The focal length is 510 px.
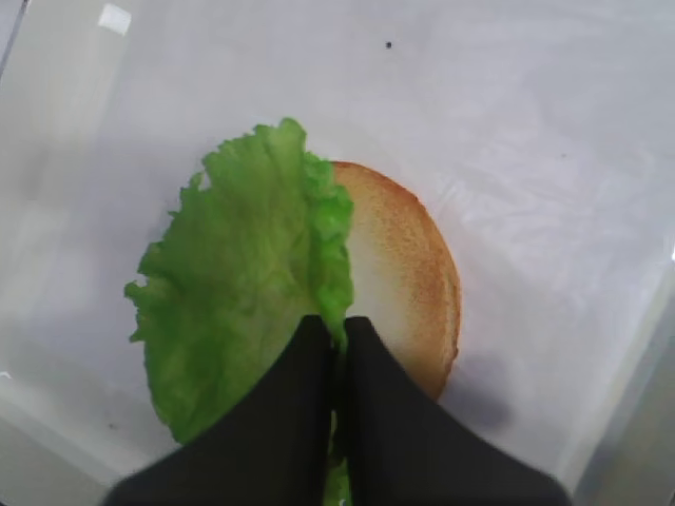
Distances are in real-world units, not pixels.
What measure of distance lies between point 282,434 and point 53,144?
0.602 feet

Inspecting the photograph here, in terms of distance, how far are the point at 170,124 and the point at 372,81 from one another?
78mm

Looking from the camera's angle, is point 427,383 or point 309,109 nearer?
point 427,383

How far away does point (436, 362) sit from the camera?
15.5cm

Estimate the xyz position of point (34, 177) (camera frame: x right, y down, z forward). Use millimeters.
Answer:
(-122, -24, 207)

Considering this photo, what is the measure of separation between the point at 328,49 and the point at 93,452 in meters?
0.18

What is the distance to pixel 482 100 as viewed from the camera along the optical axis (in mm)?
167

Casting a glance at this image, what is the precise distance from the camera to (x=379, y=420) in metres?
0.07

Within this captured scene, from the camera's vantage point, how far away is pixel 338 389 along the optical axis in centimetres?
11.2

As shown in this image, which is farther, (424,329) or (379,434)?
(424,329)

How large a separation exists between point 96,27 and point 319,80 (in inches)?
3.63

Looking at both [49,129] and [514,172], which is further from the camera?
[49,129]

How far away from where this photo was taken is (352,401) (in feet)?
0.30

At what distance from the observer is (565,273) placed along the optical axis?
160 millimetres

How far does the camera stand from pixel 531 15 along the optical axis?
0.540ft

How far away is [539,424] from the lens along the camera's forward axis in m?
0.16

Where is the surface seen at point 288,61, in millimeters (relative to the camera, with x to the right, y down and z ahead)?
(-18, -62, 183)

